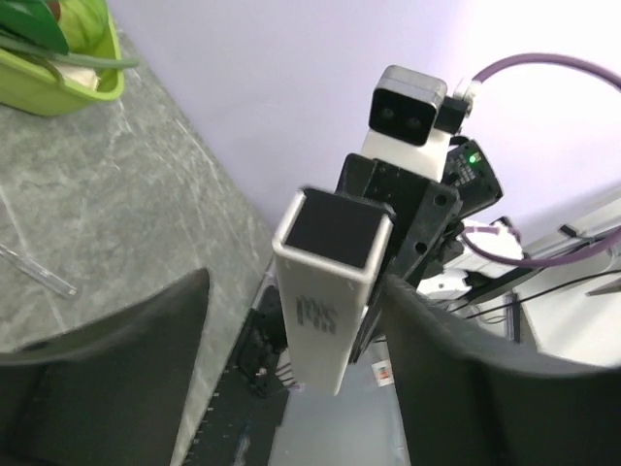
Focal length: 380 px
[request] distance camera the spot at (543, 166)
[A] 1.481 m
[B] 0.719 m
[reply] B
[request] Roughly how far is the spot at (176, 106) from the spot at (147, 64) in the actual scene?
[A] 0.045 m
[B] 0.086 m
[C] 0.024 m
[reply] B
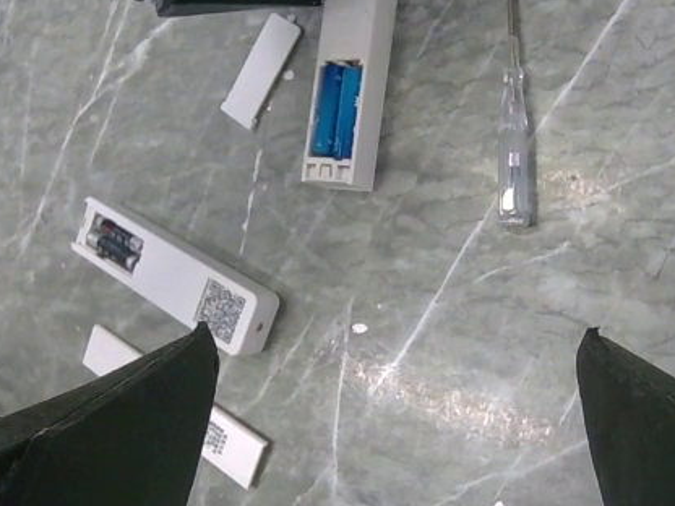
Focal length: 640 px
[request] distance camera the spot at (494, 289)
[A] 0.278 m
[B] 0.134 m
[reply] A
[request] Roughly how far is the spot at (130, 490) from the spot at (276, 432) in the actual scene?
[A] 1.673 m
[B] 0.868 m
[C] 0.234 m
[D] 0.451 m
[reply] C
